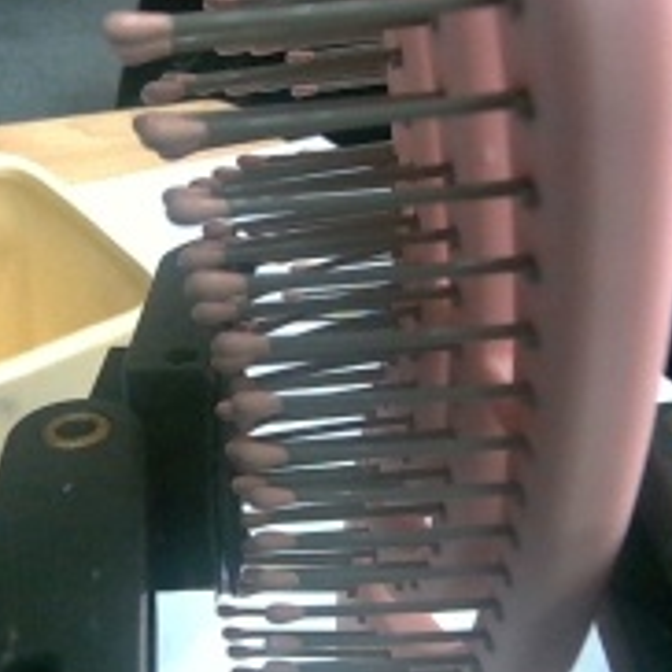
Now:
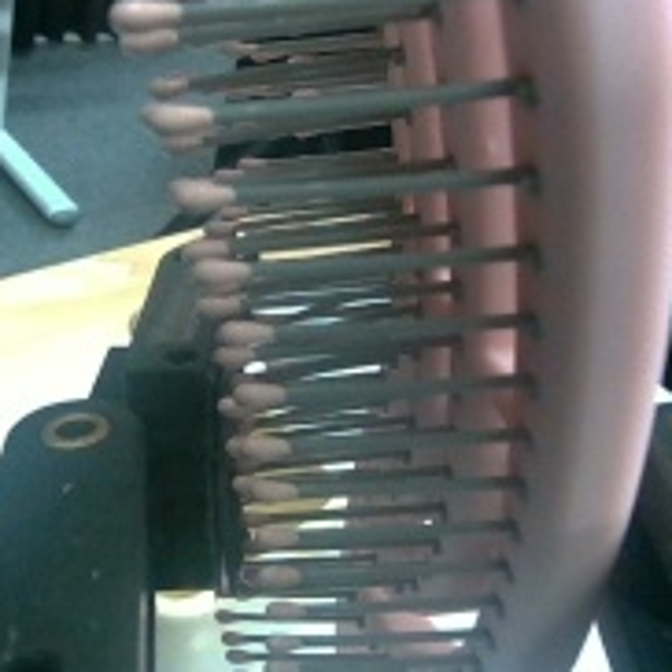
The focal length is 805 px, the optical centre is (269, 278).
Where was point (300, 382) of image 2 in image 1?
moved
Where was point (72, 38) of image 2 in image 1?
out of view
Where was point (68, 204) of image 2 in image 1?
out of view
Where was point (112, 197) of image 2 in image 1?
hidden
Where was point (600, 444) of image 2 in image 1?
on the gripper
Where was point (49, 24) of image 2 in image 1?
out of view
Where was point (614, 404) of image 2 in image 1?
on the gripper
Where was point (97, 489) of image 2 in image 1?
on the gripper
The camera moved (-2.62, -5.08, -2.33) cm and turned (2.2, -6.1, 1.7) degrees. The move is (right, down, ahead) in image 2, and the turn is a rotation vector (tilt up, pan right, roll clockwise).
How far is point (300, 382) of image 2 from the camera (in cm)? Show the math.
In image 1: it moved, so can't triangulate
Depth ≈ 7.5 cm
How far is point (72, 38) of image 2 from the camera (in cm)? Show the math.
In image 1: out of view, so can't triangulate
Depth ≈ 236.4 cm
